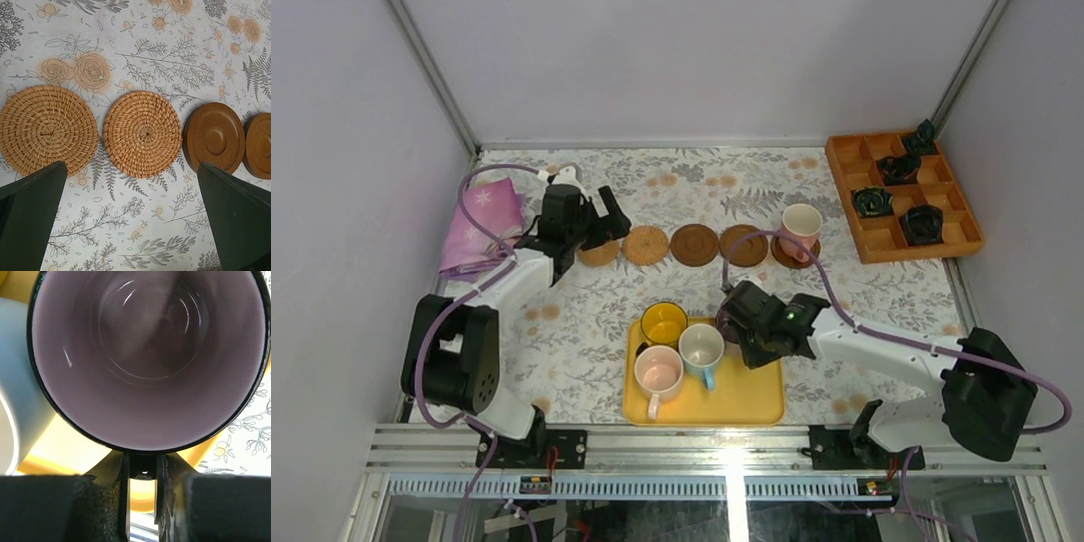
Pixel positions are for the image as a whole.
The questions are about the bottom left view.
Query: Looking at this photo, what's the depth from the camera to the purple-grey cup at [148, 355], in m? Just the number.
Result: 0.149
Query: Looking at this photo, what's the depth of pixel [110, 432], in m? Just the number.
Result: 0.098
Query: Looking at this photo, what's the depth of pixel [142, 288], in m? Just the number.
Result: 0.137
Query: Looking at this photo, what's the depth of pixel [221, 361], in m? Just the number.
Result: 0.105
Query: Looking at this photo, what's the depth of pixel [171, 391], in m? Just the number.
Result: 0.127
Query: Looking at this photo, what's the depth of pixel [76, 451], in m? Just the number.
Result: 0.218
